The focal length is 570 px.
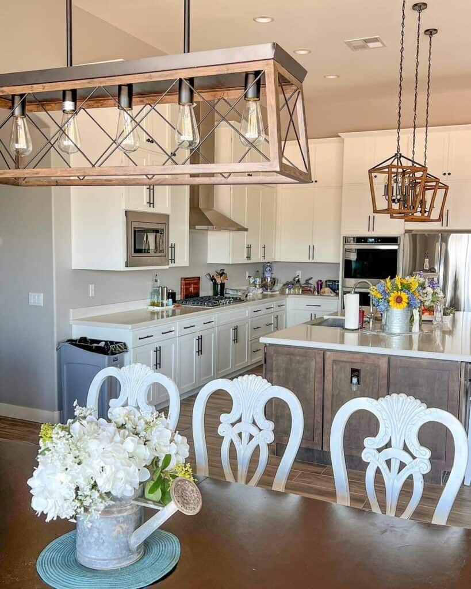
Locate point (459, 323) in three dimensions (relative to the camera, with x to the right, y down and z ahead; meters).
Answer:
(1.96, 0.25, 4.99)

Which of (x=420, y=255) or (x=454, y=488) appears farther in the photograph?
(x=420, y=255)

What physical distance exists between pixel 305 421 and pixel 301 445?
0.17 metres

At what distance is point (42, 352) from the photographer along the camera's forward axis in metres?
4.79

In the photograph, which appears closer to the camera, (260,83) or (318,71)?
(260,83)

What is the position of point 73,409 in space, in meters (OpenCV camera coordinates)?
(-1.30, 0.92, 4.57)

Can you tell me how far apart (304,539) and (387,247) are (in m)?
5.72

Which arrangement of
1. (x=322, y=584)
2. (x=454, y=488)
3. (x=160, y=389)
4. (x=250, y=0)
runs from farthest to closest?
(x=160, y=389)
(x=250, y=0)
(x=454, y=488)
(x=322, y=584)

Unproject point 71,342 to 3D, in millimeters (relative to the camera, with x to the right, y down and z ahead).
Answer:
(-1354, 397, 4703)

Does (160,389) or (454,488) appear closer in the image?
(454,488)

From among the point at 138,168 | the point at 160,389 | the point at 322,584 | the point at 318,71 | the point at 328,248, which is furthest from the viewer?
the point at 328,248

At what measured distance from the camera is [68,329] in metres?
4.86

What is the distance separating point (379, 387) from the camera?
379 cm

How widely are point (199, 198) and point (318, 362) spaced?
3.22m

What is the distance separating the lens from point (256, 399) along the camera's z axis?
2.23m

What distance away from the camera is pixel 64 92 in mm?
1639

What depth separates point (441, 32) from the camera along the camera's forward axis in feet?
16.3

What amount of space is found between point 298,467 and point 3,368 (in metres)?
2.75

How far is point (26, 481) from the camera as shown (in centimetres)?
190

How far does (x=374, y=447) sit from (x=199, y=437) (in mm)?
722

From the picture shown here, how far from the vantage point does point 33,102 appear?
6.01 feet

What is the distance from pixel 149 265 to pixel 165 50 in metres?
2.24

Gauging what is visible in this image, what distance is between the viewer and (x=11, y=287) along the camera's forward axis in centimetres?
487
